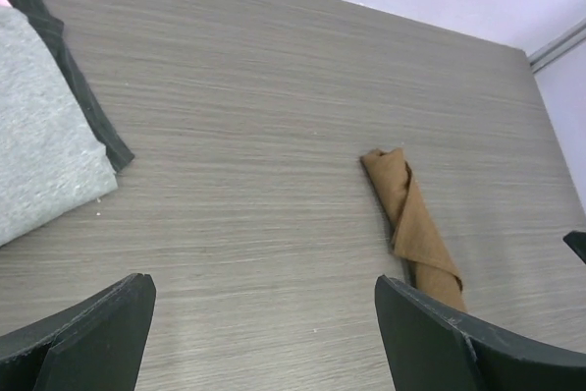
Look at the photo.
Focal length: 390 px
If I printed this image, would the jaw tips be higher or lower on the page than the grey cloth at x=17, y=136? lower
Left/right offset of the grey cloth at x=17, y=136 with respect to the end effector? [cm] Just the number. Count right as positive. -21.9
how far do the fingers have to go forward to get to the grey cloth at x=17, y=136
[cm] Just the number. 20.2
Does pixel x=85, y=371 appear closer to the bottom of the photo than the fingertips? yes
